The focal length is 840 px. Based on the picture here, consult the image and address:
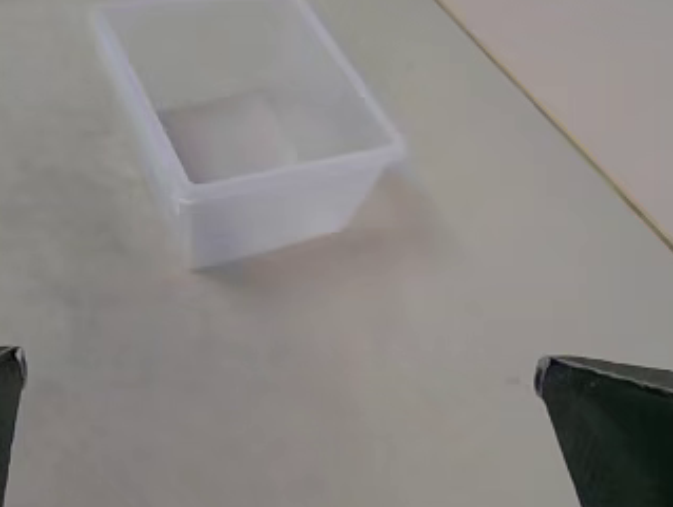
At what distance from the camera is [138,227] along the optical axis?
263 millimetres

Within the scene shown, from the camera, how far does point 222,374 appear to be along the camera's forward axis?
0.236 metres

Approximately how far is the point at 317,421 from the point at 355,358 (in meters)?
0.026

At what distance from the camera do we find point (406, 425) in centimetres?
23.8

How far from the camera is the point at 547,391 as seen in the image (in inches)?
4.20

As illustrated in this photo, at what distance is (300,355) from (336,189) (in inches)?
2.11

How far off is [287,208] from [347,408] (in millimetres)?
63

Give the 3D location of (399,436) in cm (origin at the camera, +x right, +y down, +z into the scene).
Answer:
(1.7, 5.1, 23.5)

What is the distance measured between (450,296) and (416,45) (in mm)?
134

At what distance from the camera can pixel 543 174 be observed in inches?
12.89

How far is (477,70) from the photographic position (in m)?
0.362

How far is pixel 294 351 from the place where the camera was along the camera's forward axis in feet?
0.810

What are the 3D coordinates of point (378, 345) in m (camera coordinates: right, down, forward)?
(0.012, 0.028, 0.255)

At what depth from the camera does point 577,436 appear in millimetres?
98

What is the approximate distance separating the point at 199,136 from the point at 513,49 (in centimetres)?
15.5

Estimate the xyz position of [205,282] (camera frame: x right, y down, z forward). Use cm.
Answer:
(-4.1, 0.9, 25.6)

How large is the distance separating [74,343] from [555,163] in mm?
197

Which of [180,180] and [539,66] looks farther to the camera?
[539,66]

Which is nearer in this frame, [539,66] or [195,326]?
[195,326]

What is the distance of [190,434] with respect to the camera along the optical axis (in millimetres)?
220

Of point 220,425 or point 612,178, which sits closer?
point 220,425
